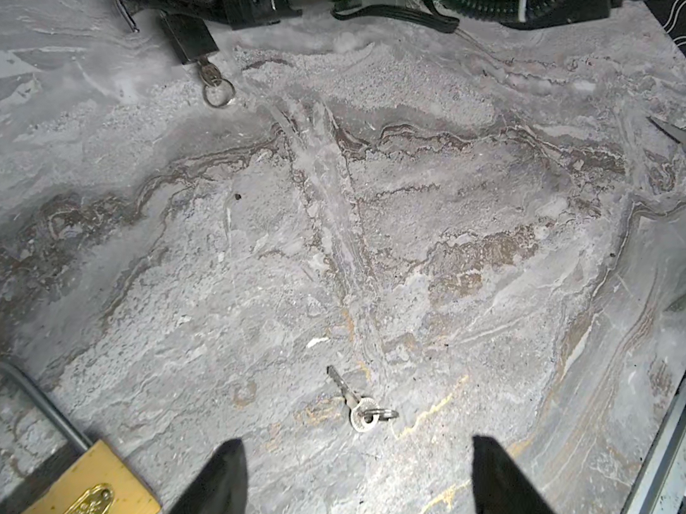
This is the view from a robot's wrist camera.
If the gripper moves right in the camera's view, relative to the hanging key at (214, 77) is it heading away from it or toward it?
=> away from it
To drag a selection box from the center of the loose key at (359, 405) to the center of the black lock at (188, 39) in top-origin pixel coordinates, would the y displacement be positive or negative?
=> negative
If the arm must approach the loose key at (359, 405) from the side without crossing over the hanging key at (214, 77) in the image, should it come from the right or left?
=> right
Imagine showing someone this image flipped left-to-right; which object would they see farther left, the loose key at (359, 405) or the black lock at (188, 39)?
=> the loose key
